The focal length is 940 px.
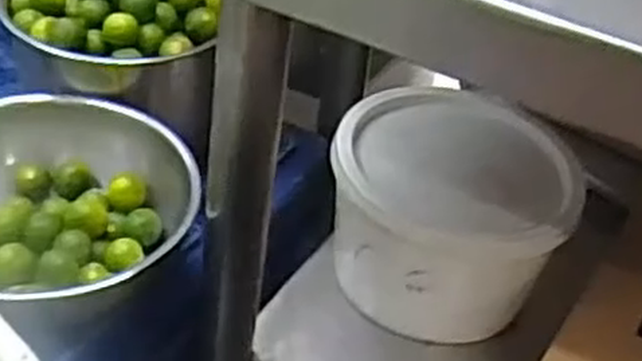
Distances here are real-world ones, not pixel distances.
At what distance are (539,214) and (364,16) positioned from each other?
255 mm

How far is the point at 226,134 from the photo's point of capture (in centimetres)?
51.2

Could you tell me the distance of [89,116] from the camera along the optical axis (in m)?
0.62

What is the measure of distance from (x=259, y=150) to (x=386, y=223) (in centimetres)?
11.4

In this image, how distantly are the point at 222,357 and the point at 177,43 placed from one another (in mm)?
219

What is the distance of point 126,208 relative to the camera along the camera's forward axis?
0.63 meters

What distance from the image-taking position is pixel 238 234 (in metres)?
0.55

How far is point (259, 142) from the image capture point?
1.698ft

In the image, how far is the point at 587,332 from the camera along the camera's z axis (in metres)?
0.58

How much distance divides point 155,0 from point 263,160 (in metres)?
0.19

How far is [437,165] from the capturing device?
25.82 inches

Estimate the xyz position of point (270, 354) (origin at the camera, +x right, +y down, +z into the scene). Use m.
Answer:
(-0.034, 0.119, 0.636)

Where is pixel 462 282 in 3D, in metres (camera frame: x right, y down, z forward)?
(0.093, 0.067, 0.616)

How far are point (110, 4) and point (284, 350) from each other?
273 mm

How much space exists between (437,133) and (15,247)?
305 mm

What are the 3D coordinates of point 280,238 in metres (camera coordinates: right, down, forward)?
(-0.031, 0.044, 0.714)

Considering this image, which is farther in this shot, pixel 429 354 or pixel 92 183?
pixel 429 354

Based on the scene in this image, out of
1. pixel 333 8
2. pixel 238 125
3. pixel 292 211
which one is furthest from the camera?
pixel 292 211

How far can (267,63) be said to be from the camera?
48.6 centimetres

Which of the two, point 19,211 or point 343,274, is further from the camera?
point 343,274

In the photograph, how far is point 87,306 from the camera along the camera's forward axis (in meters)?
0.52

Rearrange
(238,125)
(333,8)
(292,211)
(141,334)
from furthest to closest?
(292,211)
(141,334)
(238,125)
(333,8)

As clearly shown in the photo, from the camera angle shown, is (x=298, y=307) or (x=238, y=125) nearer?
(x=238, y=125)
